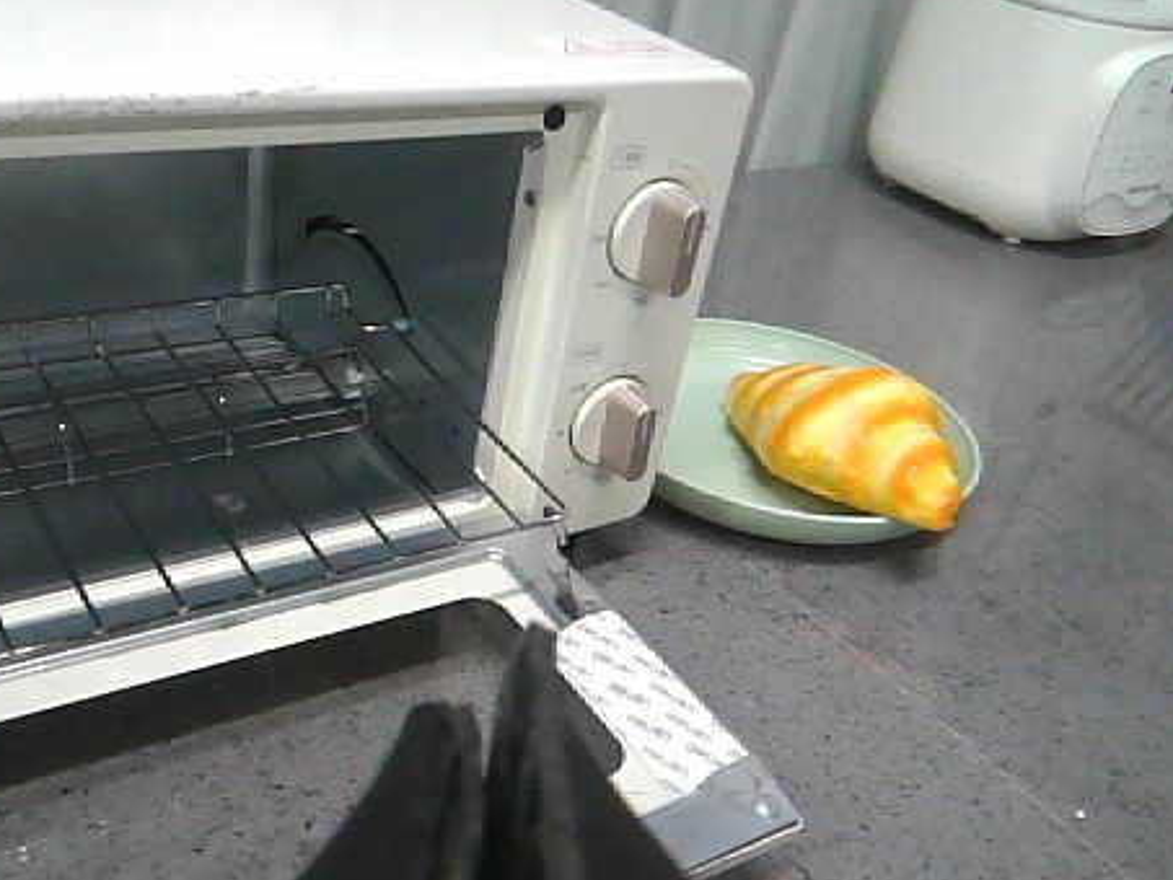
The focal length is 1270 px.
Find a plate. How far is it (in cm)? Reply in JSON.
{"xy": [713, 477], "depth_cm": 58.7}
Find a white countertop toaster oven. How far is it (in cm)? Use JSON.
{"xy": [172, 324], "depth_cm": 56.5}
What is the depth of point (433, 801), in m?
0.099
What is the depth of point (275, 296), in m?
0.576
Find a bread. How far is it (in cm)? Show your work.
Position in the image: (850, 433)
Edges: (828, 498), (869, 367)
Apparent size = √((869 - 828)² + (498 - 367)²) = 137 px
True size ≈ 6.2 cm
Depth = focal length · true size / apparent size = 1270 · 6.2 / 137 = 57.5 cm
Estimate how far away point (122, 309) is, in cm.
54.8
